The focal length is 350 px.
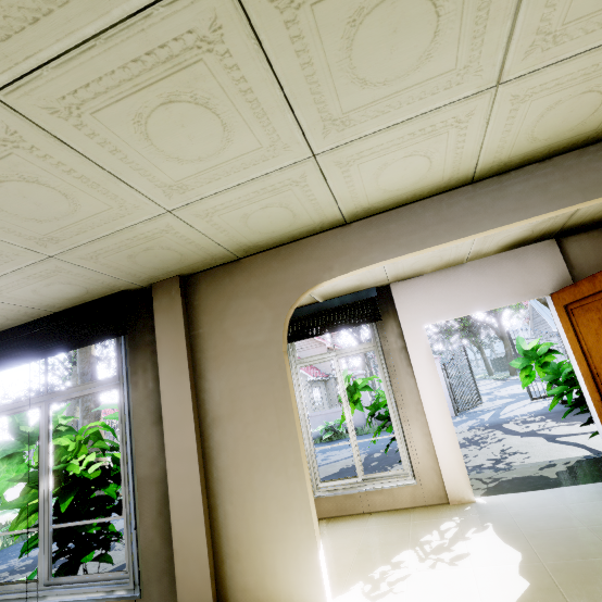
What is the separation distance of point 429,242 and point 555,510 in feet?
9.68

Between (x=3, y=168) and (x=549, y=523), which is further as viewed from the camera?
(x=549, y=523)

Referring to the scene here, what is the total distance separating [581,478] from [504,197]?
3582 mm

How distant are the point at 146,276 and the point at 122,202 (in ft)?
3.79

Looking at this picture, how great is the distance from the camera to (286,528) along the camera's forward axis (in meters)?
2.54

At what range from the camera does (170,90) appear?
1.47 m

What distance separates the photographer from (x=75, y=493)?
3.74 meters

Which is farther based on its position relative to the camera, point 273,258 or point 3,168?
point 273,258

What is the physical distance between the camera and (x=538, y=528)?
9.85 feet

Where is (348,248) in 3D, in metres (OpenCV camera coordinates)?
(0.39, -0.43, 2.84)

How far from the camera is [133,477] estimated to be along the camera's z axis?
302 cm

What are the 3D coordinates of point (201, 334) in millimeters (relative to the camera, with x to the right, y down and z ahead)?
(-879, 295, 3116)

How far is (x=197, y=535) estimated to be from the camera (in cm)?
269

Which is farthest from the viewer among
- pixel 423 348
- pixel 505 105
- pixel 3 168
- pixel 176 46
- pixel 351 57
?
pixel 423 348

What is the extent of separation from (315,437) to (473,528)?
1325cm

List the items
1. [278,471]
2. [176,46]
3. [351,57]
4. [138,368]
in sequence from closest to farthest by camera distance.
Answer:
[176,46] → [351,57] → [278,471] → [138,368]

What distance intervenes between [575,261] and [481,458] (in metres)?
4.74

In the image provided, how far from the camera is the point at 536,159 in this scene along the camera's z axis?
2.48m

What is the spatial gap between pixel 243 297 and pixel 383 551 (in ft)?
8.86

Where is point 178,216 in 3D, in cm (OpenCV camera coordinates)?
(-82, -56, 236)

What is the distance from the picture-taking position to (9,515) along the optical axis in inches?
414

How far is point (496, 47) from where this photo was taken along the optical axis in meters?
1.54

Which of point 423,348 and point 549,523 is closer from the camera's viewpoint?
point 549,523
